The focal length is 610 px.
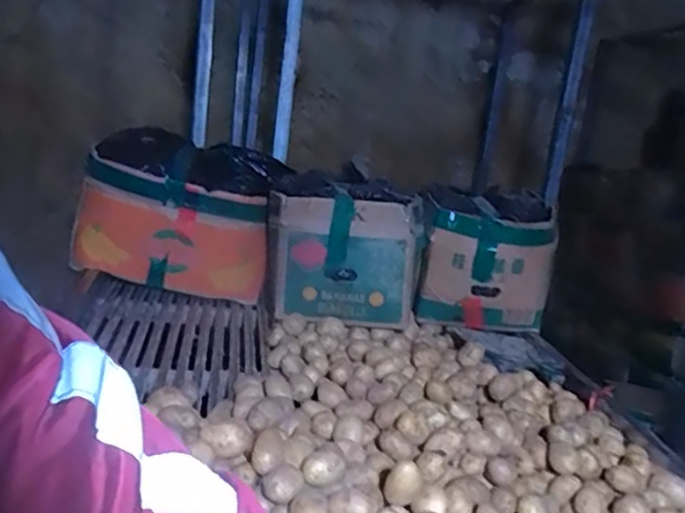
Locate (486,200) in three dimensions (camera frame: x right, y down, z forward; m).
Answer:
(0.340, -0.132, 1.453)

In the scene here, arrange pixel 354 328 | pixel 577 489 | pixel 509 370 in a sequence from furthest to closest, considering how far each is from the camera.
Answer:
pixel 354 328 → pixel 509 370 → pixel 577 489

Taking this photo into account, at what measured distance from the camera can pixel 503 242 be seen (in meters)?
1.336

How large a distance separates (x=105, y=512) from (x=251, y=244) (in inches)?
46.12

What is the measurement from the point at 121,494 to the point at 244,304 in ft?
4.129

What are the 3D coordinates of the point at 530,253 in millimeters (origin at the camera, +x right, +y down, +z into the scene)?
(417, -7, 1359)

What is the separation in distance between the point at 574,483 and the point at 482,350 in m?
0.324

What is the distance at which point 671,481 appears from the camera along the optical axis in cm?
90.1

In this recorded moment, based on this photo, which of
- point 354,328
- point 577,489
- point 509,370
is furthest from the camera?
point 354,328

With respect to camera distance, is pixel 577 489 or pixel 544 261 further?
pixel 544 261

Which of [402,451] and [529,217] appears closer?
[402,451]

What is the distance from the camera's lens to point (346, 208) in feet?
4.206

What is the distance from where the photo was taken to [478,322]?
140.1 cm

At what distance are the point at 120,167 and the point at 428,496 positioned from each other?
100.1cm

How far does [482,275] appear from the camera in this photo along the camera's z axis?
1358 mm

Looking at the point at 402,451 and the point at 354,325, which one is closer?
the point at 402,451

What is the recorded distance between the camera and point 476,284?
1.360 m

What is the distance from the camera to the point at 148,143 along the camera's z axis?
4.698 ft

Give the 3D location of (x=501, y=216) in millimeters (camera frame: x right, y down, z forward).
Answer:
(349, -88, 1352)

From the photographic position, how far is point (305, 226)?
4.184 feet

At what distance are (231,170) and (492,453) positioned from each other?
2.920ft

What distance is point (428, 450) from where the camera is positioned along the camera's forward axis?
855 mm

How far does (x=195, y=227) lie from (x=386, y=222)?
17.25 inches
